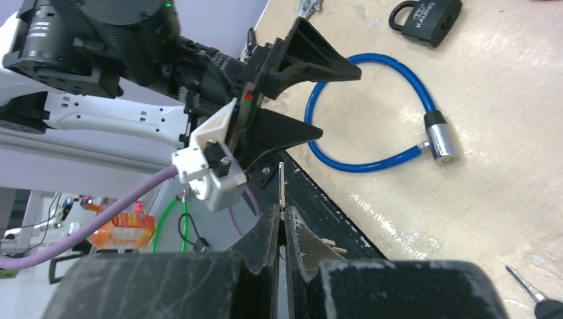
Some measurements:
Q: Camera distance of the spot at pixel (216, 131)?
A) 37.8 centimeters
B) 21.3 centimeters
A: B
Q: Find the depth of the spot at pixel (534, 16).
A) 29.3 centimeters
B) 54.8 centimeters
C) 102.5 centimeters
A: A
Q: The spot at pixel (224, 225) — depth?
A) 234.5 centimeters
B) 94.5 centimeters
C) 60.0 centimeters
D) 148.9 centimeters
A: C
